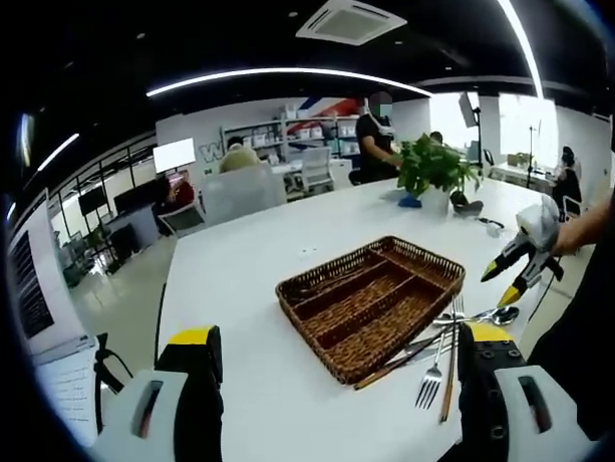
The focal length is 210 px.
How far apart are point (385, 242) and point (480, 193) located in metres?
1.039

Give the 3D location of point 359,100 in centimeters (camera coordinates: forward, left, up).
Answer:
(580.3, -157.0, 424.2)

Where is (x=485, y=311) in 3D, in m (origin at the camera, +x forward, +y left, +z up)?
(0.291, -0.353, -0.162)

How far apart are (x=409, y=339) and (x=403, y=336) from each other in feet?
0.101

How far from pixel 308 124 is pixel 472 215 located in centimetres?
589.8

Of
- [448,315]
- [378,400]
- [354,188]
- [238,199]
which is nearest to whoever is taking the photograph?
[378,400]

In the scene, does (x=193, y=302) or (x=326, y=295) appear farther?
(x=193, y=302)

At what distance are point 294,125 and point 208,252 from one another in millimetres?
5814

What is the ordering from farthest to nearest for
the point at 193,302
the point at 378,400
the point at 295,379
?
the point at 193,302, the point at 295,379, the point at 378,400

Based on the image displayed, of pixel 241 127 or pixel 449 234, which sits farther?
pixel 241 127

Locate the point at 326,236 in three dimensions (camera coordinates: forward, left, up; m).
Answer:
(0.744, -0.067, -0.019)

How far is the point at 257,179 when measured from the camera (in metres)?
1.210

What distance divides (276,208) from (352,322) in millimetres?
919

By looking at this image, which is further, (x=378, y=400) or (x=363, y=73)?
(x=363, y=73)

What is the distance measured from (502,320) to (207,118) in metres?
6.679

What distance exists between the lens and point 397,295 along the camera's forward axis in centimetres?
37.6

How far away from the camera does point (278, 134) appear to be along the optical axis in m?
5.682

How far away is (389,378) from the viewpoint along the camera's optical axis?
0.243 metres

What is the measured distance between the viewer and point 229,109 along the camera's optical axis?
506.1cm

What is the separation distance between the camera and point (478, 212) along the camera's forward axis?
0.667m

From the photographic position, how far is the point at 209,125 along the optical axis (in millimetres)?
5054

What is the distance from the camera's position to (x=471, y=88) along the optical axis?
3.389 metres

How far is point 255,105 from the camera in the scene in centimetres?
522.5
